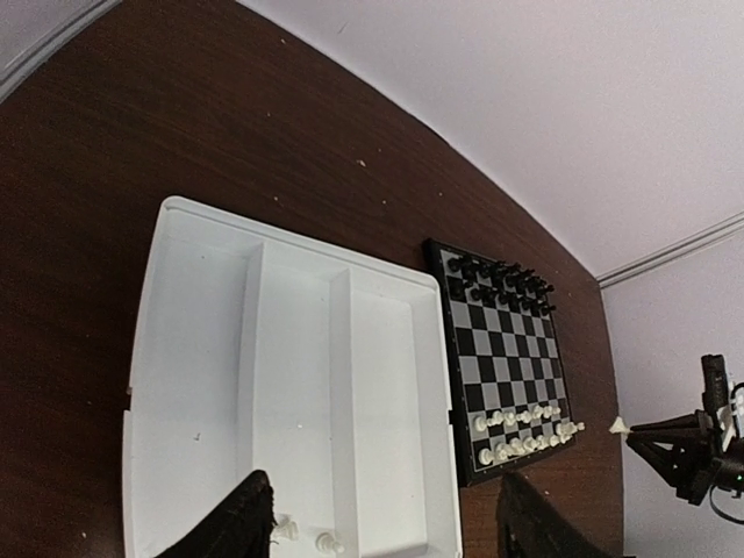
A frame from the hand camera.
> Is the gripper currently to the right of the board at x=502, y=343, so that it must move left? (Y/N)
N
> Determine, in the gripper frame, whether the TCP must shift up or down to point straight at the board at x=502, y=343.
down
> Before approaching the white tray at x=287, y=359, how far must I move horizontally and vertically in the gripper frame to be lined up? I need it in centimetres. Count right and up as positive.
(-7.9, -8.7)
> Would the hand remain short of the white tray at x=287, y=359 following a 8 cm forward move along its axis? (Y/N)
Y
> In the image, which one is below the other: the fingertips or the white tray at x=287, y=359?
the fingertips
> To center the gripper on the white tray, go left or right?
left
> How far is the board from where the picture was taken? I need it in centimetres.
48.0
